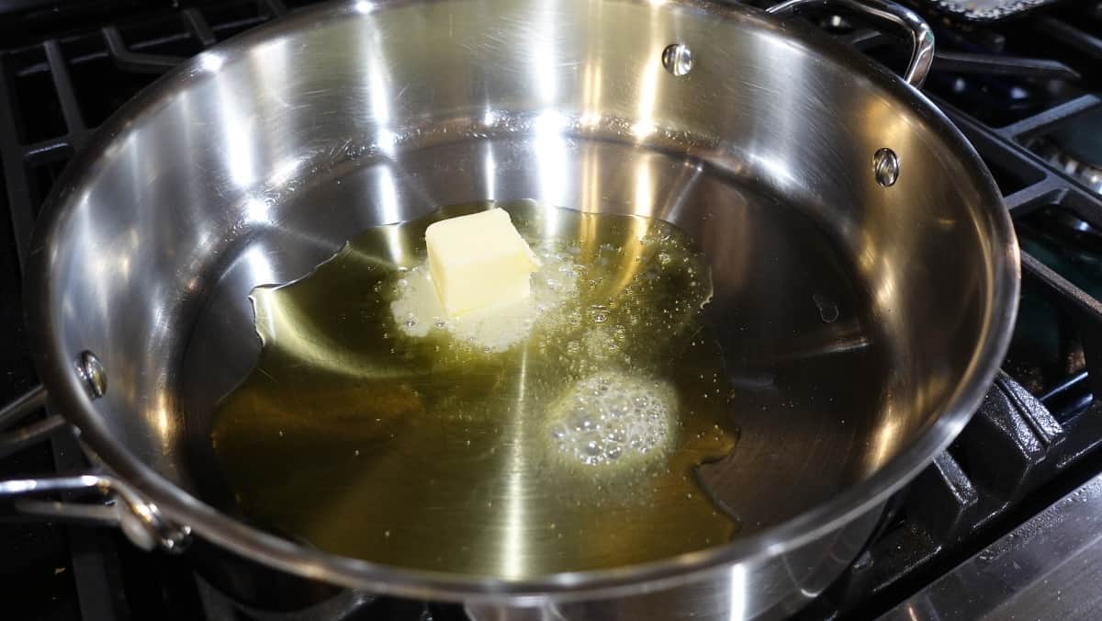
the cluster of bubbles at (612, 421) - width ... 4 centimeters.
estimated depth of the cluster of bubbles at (612, 421) ... 42 centimeters.
the pat of butter grasp width ... 3 centimeters.
distance camera to the pat of butter ... 45 centimeters.
